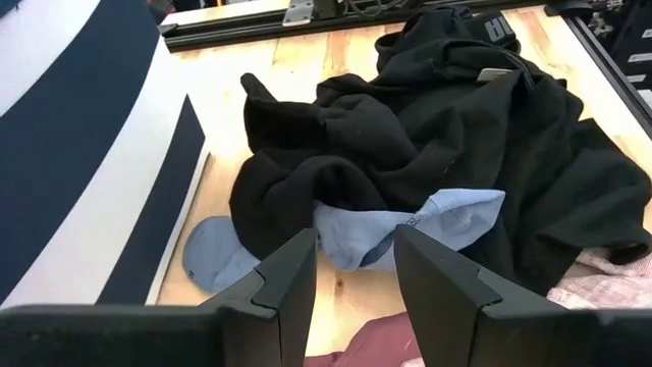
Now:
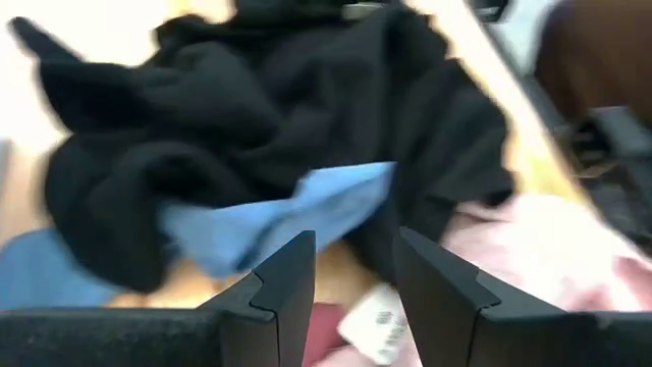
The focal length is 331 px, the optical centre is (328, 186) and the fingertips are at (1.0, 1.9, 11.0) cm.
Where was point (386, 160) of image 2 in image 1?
[501, 190]
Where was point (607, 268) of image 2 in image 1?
out of view
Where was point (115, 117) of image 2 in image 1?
[295, 140]
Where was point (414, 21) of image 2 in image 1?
[541, 83]
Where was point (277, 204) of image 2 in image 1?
[403, 215]
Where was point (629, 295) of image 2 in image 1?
out of view
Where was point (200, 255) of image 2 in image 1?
[333, 251]
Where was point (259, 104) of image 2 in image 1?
[400, 138]
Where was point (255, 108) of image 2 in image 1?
[396, 140]
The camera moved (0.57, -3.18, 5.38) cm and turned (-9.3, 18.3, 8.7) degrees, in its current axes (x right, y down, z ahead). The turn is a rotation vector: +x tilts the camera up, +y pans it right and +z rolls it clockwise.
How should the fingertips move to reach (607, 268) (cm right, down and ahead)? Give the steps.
Match in image 1: out of view, so can't triangulate
Depth ≈ 19.5 cm
Right of the camera ≈ 16.7 cm
Down from the camera ≈ 4.9 cm
From the fingertips = (right, down, depth) - fingertips = (16.7, 4.9, 19.5) - (1.0, 1.9, 11.0) = (15.7, 3.0, 8.5) cm
Would closing now pinch that exact spot? no
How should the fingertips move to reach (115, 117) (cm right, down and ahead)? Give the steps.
Match in image 1: (295, 140)
Lens distortion: small
Without the rotation = (295, 140) rotated by (9.3, -18.3, -8.7) degrees = (165, 91)
Parallax in x = 165 - 115 = 50 px
Pixels from centre = 165 - 328 = -163 px
Depth = (focal length × move right - pixels from centre × move ahead) / parallax = (331 × 0.57 - (-163) × 5.38) / 50 = (188.67 - (-876.94)) / 50 = 1065.61 / 50 = 21.3 cm
Right of the camera = (x - centre x) × depth / focal length = (115 - 328) × 21.3 / 331 = -13.7 cm
Down from the camera = (y - centre y) × depth / focal length = (117 - 186) × 21.3 / 331 = -4.4 cm
From the fingertips = (right, down, depth) - fingertips = (-13.7, -4.4, 21.3) - (1.0, 1.9, 11.0) = (-14.7, -6.3, 10.3) cm
Would closing now pinch that exact spot? no
